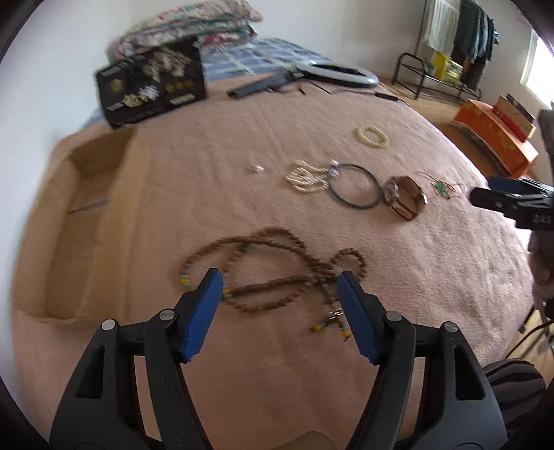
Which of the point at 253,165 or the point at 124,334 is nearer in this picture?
the point at 124,334

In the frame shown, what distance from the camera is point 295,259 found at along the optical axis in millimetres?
194

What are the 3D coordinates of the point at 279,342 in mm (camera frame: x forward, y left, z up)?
(151, -2, -100)

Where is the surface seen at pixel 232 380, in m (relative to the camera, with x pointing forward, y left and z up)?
(0.131, 0.036, -0.130)

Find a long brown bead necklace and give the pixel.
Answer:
(277,270)

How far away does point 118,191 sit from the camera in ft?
0.546

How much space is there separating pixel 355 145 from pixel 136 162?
308 mm

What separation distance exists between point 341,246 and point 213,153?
0.209 metres

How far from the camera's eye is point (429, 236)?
210mm

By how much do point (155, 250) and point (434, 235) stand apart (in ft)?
1.052

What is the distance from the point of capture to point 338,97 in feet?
1.358

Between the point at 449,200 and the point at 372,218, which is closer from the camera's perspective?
the point at 372,218

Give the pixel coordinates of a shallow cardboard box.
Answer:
(87,222)

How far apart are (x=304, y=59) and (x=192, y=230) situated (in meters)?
0.860

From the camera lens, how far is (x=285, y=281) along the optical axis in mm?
179

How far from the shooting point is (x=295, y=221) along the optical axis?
0.218 m

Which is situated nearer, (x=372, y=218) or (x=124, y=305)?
(x=124, y=305)

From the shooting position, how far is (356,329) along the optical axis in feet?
0.255

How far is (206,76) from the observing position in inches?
21.50
